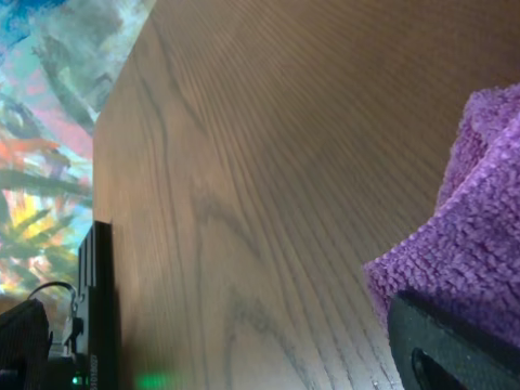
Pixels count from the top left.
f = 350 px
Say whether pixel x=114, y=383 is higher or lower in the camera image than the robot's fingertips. lower
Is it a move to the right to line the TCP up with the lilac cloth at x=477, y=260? yes
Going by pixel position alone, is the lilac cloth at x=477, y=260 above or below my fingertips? above
